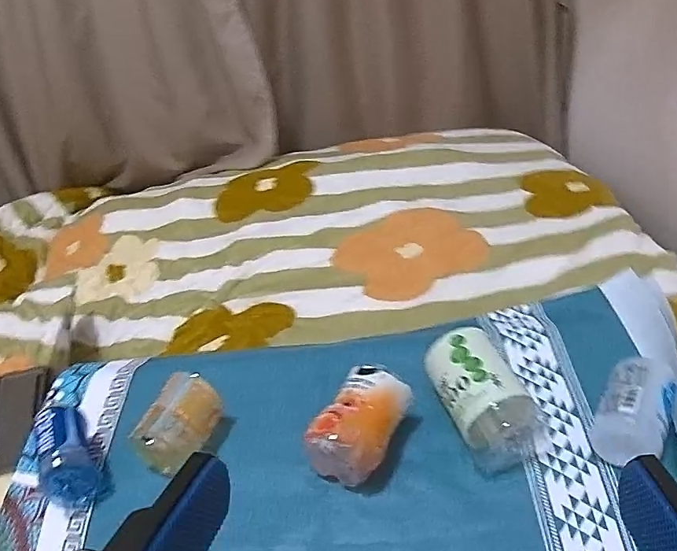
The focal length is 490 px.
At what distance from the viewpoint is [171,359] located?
1.706 ft

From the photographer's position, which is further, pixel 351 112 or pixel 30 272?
pixel 351 112

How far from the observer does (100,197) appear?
4.928 ft

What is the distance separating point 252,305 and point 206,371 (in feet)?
1.264

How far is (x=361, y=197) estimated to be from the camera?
3.551 feet

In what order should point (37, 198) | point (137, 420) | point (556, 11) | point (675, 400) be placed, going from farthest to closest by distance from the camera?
point (37, 198)
point (556, 11)
point (137, 420)
point (675, 400)

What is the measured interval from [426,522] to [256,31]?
4.349 feet

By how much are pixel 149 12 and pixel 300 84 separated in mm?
520

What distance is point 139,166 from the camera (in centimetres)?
149.3

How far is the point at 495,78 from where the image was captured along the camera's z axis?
1.388m

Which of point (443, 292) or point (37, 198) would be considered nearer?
point (443, 292)

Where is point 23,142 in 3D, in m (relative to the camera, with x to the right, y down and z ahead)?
(-1.080, -0.465, 1.337)

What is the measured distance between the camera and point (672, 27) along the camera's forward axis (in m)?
0.745

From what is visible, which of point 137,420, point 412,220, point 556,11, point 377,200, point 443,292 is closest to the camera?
point 137,420

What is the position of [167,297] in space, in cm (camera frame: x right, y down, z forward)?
(-35.4, 4.0, 95.8)

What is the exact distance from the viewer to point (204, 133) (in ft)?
4.567

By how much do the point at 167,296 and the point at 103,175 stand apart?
86.1 cm

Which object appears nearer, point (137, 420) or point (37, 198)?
point (137, 420)

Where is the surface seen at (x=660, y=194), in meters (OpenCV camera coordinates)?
(0.731, -0.209, 0.931)

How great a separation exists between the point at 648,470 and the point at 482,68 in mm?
1511

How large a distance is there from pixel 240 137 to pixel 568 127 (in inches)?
39.28

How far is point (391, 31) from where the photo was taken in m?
1.300

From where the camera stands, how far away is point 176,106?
4.414 feet
